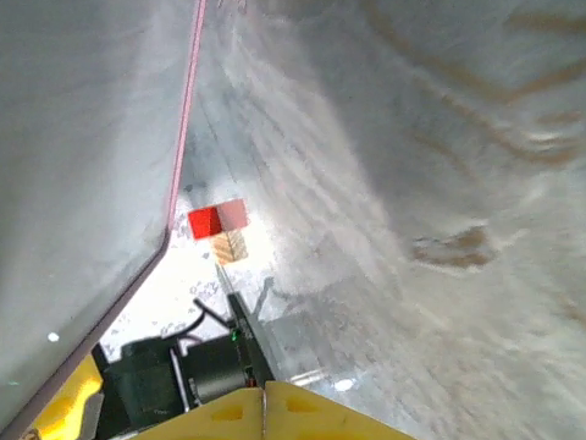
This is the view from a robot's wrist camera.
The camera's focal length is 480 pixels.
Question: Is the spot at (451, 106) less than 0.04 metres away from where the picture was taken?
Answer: no

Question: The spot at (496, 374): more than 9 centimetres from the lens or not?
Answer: no

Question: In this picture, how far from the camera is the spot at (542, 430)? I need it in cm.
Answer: 6.6 centimetres

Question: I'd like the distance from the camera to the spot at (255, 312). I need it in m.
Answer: 0.385 metres

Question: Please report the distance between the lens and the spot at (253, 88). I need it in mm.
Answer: 181 millimetres

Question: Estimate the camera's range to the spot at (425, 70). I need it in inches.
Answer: 2.8 inches

